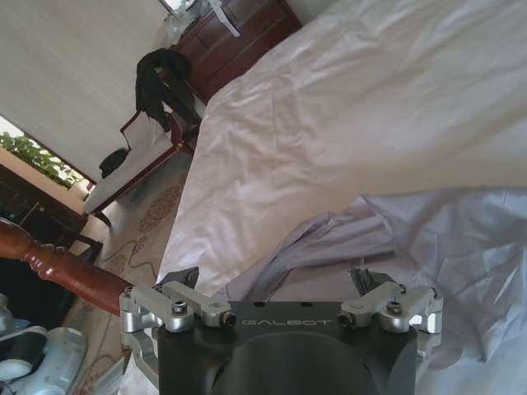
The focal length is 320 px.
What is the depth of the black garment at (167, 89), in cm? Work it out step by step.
Physical size ~ 46.1 cm
Endpoints: (136, 94), (186, 86)
Size in pixels = sqrt((186 - 136)**2 + (94 - 86)**2) = 51 px
Depth = focal length * physical size / size in pixels = 320 * 46.1 / 51 = 289.3 cm
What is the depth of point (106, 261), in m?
3.20
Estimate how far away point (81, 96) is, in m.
3.67
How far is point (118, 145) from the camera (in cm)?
406.8
